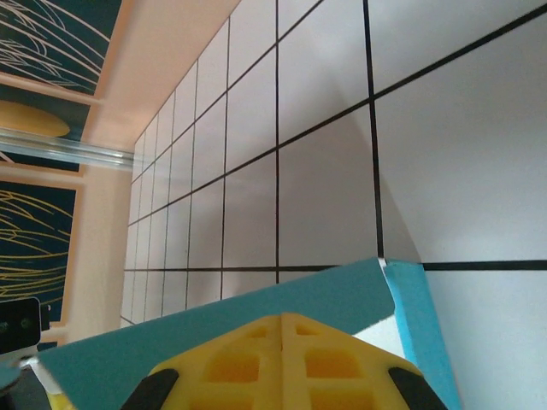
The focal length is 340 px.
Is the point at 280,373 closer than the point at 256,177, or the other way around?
the point at 280,373

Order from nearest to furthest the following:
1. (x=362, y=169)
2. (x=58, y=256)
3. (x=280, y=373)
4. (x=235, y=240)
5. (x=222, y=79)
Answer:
1. (x=280, y=373)
2. (x=362, y=169)
3. (x=235, y=240)
4. (x=222, y=79)
5. (x=58, y=256)

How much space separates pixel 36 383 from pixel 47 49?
44.5 centimetres

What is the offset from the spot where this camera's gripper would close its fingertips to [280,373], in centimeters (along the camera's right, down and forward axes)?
(-0.1, -0.4, -3.1)

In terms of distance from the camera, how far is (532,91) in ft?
0.438

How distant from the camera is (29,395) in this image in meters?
0.232

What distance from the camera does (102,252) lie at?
82.7 cm

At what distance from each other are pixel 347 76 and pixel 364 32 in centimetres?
2.8

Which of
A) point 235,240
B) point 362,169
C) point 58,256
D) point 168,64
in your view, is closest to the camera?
point 362,169

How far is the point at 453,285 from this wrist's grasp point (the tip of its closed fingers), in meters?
0.098

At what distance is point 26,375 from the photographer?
238mm

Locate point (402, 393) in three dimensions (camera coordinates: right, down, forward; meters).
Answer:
(0.021, 0.030, 0.055)

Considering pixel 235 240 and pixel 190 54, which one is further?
pixel 190 54

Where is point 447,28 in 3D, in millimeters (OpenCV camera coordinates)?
(87, -90, 166)

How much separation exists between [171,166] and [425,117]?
0.438 m

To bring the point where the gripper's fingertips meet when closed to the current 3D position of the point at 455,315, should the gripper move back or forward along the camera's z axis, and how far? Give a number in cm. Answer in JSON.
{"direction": "forward", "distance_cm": 5.6}

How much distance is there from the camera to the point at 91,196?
83.3 cm

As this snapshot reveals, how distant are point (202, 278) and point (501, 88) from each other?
0.332 m

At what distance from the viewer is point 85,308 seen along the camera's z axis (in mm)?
789

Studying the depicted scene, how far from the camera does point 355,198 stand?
0.206m

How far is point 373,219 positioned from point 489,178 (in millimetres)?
63

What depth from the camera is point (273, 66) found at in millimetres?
305

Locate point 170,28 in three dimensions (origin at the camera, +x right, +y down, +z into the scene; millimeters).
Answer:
(-131, -229, 426)

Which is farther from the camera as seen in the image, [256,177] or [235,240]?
[235,240]

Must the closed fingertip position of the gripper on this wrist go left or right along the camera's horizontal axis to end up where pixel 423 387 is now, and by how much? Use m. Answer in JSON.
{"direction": "right", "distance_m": 0.023}

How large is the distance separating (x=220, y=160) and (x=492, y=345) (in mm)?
307

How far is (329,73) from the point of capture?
0.238 m
